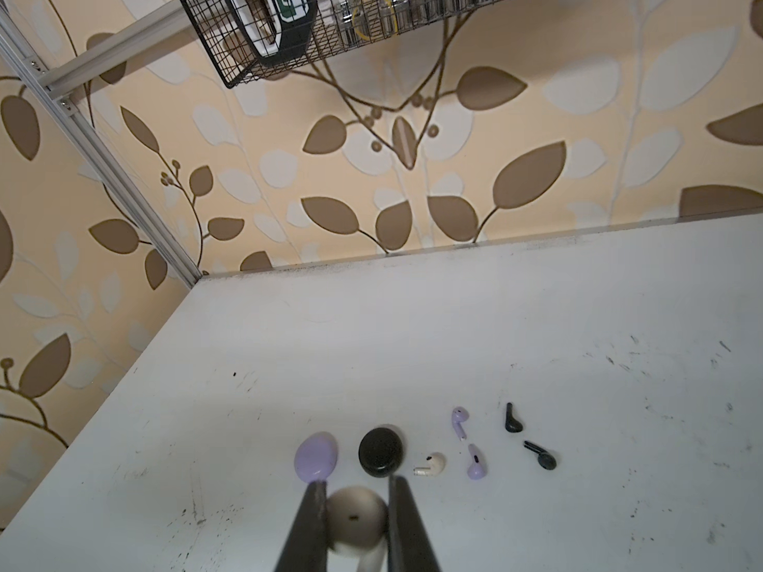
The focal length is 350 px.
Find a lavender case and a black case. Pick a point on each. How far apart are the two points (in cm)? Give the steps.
Lavender case: at (315, 456), depth ≈ 39.4 cm
Black case: at (379, 450), depth ≈ 37.3 cm
Offset across the image ≈ 7.2 cm
Depth offset = 39.4 - 37.3 = 2.1 cm
Straight-line distance = √(offset across the image² + depth offset²) = √(7.2² + 2.1²) = 7.5 cm
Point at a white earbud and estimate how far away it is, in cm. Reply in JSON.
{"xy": [356, 519], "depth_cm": 8.2}
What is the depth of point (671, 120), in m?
0.43
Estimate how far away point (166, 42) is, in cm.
53.0
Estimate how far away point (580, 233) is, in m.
0.53
